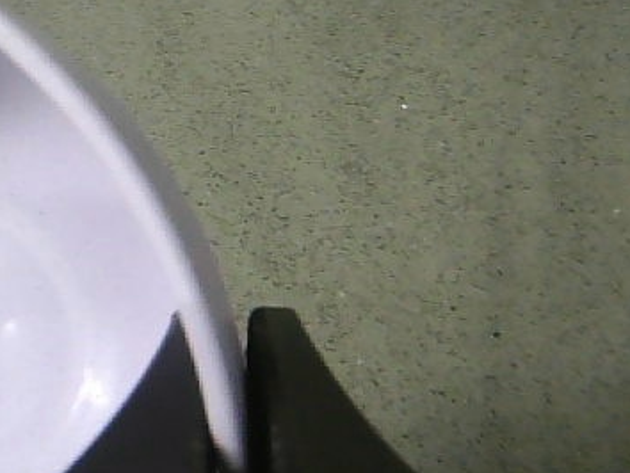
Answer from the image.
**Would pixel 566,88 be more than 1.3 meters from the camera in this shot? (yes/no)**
no

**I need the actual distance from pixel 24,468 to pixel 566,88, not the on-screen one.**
~0.47 meters

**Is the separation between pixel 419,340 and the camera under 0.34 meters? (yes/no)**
no

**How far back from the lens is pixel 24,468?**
~0.16 meters

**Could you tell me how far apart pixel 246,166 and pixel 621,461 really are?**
~0.28 meters

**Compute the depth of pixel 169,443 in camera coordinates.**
~0.08 meters

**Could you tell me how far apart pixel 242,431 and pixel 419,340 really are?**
~0.40 meters

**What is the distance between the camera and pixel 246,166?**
~0.58 meters

